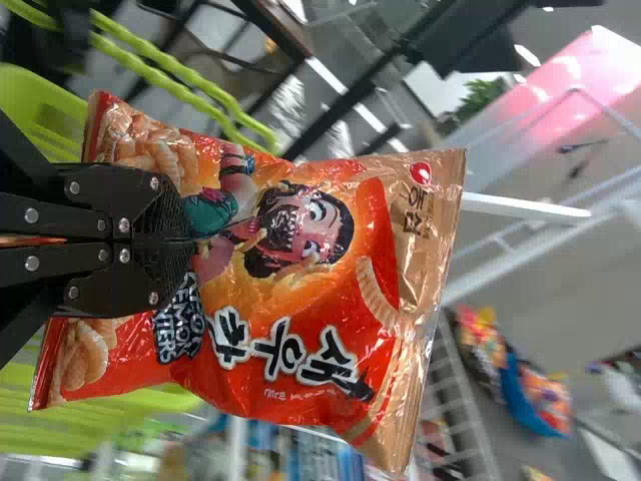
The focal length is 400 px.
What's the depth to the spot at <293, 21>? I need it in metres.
It's about 1.169 metres away.

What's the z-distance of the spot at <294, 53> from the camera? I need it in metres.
1.150 metres.

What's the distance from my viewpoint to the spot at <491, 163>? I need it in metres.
1.908 metres.

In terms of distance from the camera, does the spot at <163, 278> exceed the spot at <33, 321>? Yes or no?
yes

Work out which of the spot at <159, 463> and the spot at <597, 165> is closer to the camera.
The closer one is the spot at <159, 463>.

